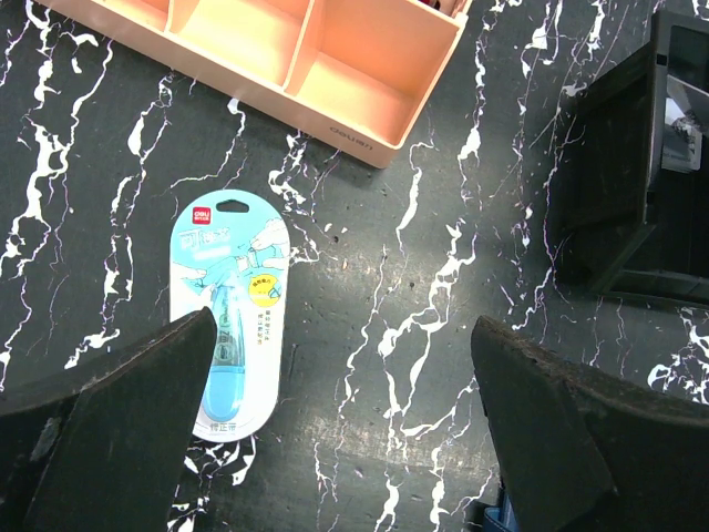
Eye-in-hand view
From pixel <160, 69>, how far is pixel <130, 444>?
Options: 0.149 m | 0.076 m | 0.291 m | 0.568 m
=> 0.291 m
From pixel <494, 57>, how far is pixel <277, 53>?
Options: 0.242 m | 0.169 m | 0.118 m
=> 0.169 m
From pixel <429, 205>, how far is pixel <198, 116>?
Options: 0.177 m | 0.334 m | 0.094 m | 0.631 m
=> 0.177 m
Which has the larger depth value, pixel <198, 116> or pixel <130, 444>?
Options: pixel <130, 444> | pixel <198, 116>
=> pixel <198, 116>
Camera distance of pixel <152, 286>?
Options: 1.285 m | 2.695 m | 0.292 m | 0.612 m
=> 0.292 m
Could you estimate how far pixel <429, 205> is from the camera?
Options: 0.322 m | 0.078 m | 0.158 m | 0.038 m
=> 0.322 m
is the camera less than 0.2 m away from pixel <160, 69>
Options: Yes | No
=> No
Compute the depth of pixel <494, 57> in camera coordinates.
Options: 0.340 m | 0.577 m
=> 0.340 m
